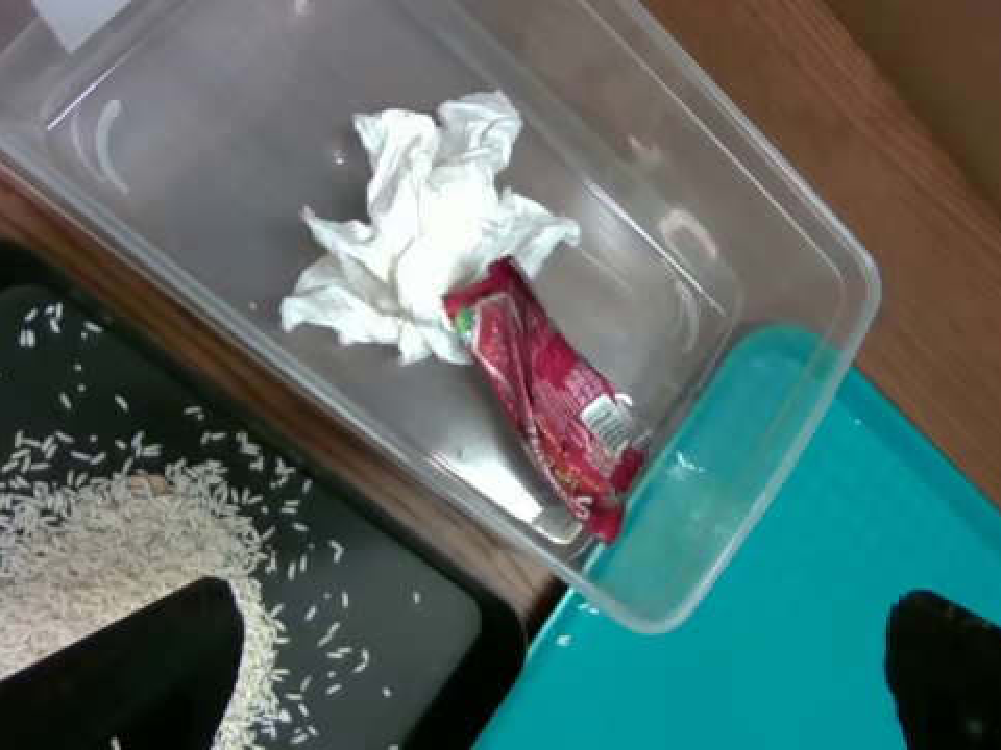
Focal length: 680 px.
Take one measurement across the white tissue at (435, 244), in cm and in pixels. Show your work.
True span ≈ 12.5 cm
Endpoints: (403, 360), (478, 93)
Apparent span = sqrt((478 - 403)^2 + (360 - 93)^2) = 277 px
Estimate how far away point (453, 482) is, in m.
0.31
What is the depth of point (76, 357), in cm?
27.1
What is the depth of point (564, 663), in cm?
33.6
